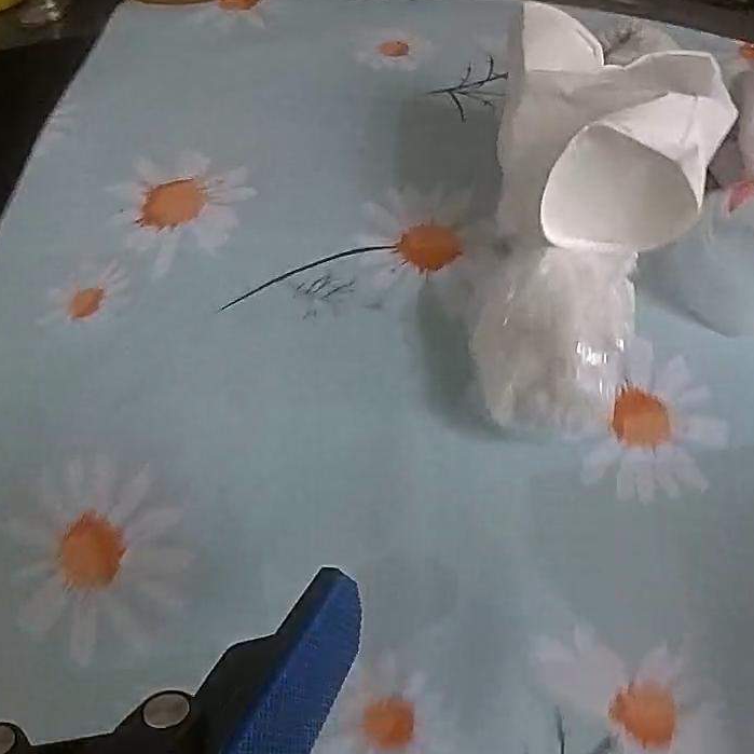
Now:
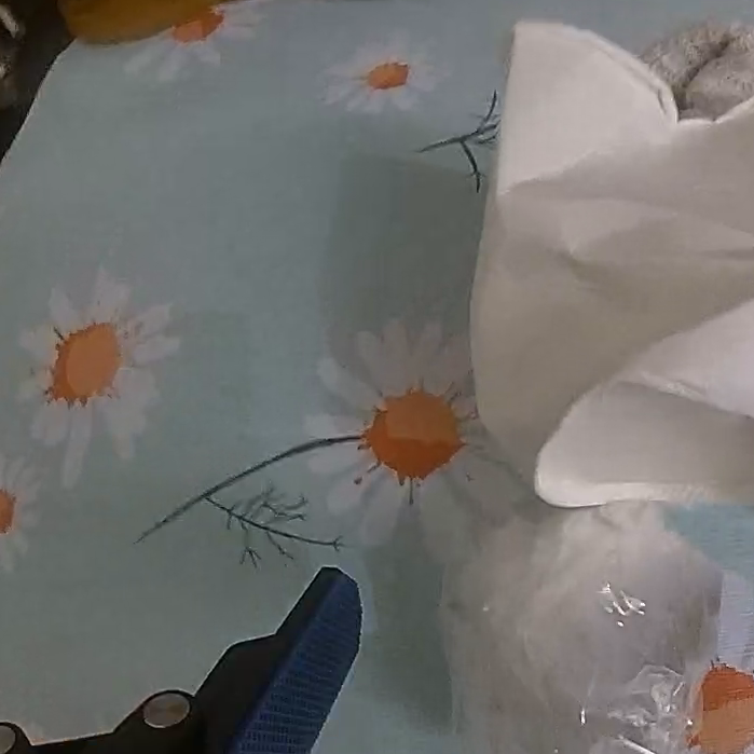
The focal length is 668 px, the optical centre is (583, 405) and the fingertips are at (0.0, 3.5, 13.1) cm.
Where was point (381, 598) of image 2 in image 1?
[408, 333]
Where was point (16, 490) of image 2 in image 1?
[104, 286]
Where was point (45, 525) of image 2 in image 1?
[134, 306]
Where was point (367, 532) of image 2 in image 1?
[399, 298]
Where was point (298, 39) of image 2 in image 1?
[321, 18]
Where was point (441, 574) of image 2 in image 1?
[450, 320]
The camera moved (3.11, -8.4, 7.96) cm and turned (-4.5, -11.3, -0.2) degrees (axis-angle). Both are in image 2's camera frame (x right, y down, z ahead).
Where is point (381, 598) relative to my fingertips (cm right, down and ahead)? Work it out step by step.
Match in image 1: (408, 333)
Lens distortion: noticeable, but triangulation still works here
With the camera's turn undone = (408, 333) rotated by (4.5, 11.3, 0.2) degrees = (543, 282)
Parallax in y = 282 − 598 = -316 px
Pixels from centre = 282 − 405 = -123 px
Depth = (focal length × move down − pixels from centre × move ahead) / parallax = (668 × (-8.4) − (-123) × 7.96) / (-316) = (-5611.2 − (-979.08)) / (-316) = -4632.12 / (-316) = 14.7 cm
Right of the camera ≈ -4.7 cm
Down from the camera ≈ 4.5 cm
Offset = (right, down, depth) − fingertips = (-4.7, 4.5, 14.7) − (0.0, 3.5, 13.1) = (-4.7, 1.0, 1.6) cm
Between the fingers? maybe
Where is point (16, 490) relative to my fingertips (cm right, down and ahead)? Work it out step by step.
Match in image 1: (104, 286)
Lens distortion: too large to triangulate
Depth by eye ≈ 13.8 cm
Right of the camera ≈ -16.2 cm
Down from the camera ≈ 2.4 cm
Offset = (right, down, depth) − fingertips = (-16.2, 2.4, 13.8) − (0.0, 3.5, 13.1) = (-16.2, -1.1, 0.7) cm
Between the fingers? no
